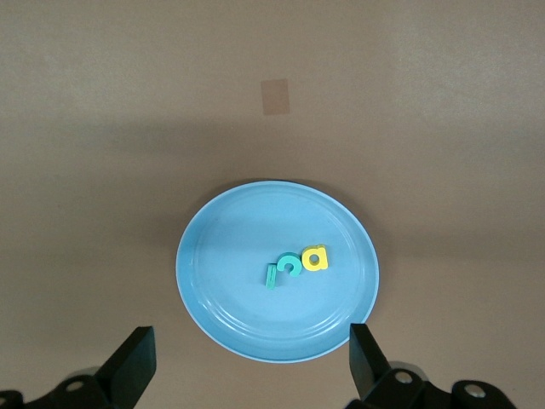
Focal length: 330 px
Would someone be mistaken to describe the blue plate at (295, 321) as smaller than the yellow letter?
yes
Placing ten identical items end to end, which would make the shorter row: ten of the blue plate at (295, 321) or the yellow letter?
the yellow letter
